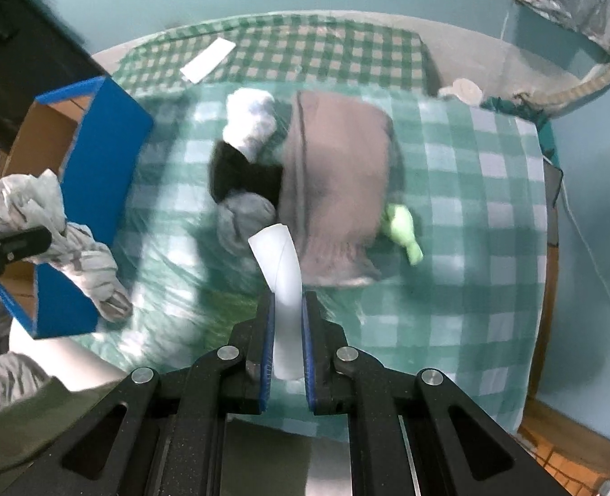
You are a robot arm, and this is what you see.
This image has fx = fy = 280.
**What distance is there between the surface at (206, 372) and the surface at (286, 389) in centimeters?**
approx. 20.8 cm

**distance from camera to the surface at (392, 431) in centimeters?**
approx. 5.1 cm

**Which has more distance from the camera: the surface at (384, 232) or the surface at (226, 54)?**
the surface at (226, 54)

**Find the distance between the surface at (206, 372) and the camera. Use centimeters.**
approx. 7.0 cm

**From the viewpoint of this shot, is the surface at (218, 188) under 20 cm away?**
no

**Estimate how far from the lens the surface at (286, 389) is. Use centimeters.**
approx. 25.0 cm

**Does the surface at (245, 300) sit beyond the 10 cm mark from the camera?**
yes

